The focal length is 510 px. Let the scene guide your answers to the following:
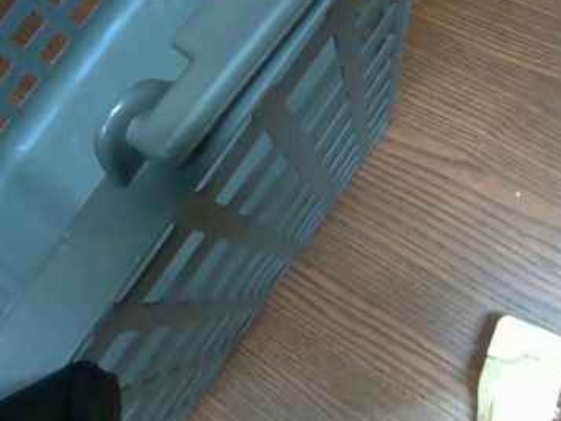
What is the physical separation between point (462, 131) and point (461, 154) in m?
0.018

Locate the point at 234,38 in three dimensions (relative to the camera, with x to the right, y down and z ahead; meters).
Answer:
(-0.008, -0.030, 0.092)

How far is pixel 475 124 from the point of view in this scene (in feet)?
1.156

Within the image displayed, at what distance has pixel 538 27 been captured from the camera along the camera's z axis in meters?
0.354

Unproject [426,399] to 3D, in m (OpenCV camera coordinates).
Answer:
(0.096, 0.125, 0.326)

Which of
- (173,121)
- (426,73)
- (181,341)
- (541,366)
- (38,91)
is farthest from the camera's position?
(38,91)

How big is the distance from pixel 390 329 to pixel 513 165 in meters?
0.143

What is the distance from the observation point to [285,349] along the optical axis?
0.358m

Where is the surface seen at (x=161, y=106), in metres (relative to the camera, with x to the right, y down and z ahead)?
(-0.020, -0.018, 0.091)

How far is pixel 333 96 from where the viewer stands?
0.626 ft

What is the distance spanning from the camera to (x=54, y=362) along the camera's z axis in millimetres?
98

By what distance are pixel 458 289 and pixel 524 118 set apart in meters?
0.132

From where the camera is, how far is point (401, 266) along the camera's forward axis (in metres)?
0.347

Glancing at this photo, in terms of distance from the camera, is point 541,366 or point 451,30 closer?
point 541,366

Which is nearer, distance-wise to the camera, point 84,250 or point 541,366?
point 84,250

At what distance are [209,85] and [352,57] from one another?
0.342 feet

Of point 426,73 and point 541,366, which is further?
point 426,73

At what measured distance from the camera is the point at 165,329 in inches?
7.25

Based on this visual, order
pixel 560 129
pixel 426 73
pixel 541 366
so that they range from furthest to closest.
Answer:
pixel 426 73 → pixel 560 129 → pixel 541 366

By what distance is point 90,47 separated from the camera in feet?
1.363

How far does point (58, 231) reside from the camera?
402 mm

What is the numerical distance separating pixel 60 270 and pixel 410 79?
0.324 metres

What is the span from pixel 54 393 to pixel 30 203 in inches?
14.11
